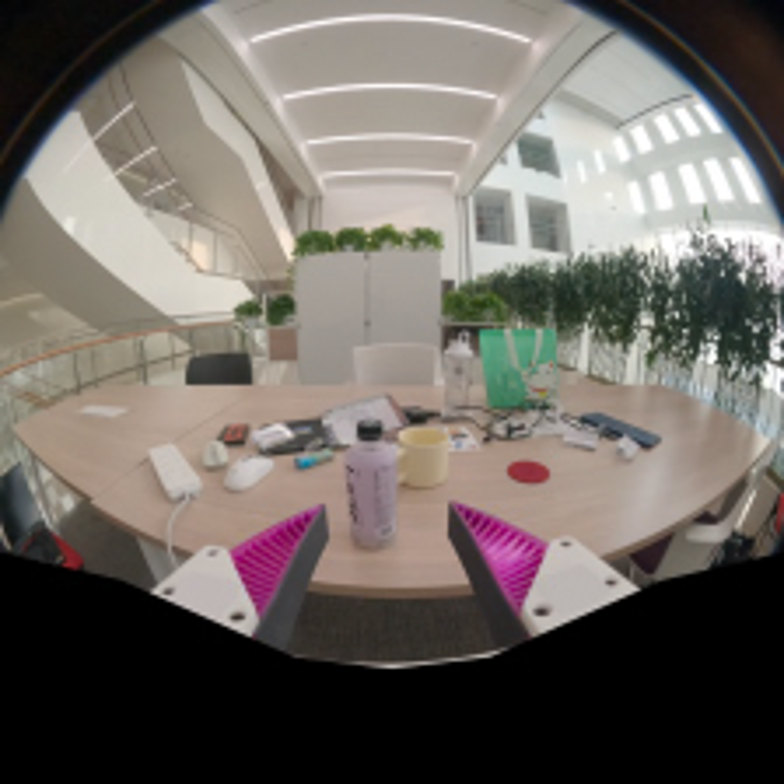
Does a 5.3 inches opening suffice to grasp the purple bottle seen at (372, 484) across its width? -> Yes.
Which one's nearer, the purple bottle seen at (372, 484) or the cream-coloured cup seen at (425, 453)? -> The purple bottle.
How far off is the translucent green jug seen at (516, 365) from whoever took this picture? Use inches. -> 36.2 inches.
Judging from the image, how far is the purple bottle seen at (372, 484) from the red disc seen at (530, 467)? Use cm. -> 38.5 centimeters.
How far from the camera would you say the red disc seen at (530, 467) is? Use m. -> 0.570 meters.
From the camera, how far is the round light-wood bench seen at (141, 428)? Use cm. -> 73.9 centimeters.
